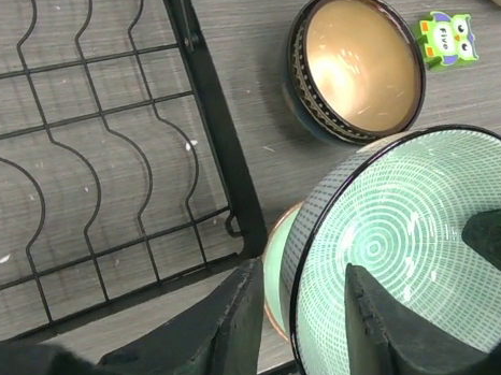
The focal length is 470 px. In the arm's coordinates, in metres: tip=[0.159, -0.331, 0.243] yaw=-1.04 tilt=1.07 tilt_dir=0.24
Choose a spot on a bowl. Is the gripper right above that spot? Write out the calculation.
Bowl: at (352, 73)
Where the gripper would land: (297, 276)
Error right in the image ≈ 0.142 m
Error up in the image ≈ 0.174 m
Image right, in the arm's axes = (cos(yaw), sin(yaw)) = (cos(-1.04), sin(-1.04)) = (0.506, -0.862)
Image up, in the arm's axes = (-sin(yaw), cos(yaw)) = (0.862, 0.506)
Move = error right × image right + error up × image up = 0.142 × (0.506, -0.862) + 0.174 × (0.862, 0.506) = (0.222, -0.034) m
New position = tip + move = (0.159, -0.331) + (0.222, -0.034) = (0.381, -0.365) m
Distance to move = √(0.222² + (-0.034)²) = 0.225 m
Lined up (within 0.02 m)? 0.225 ≥ 0.02, so no
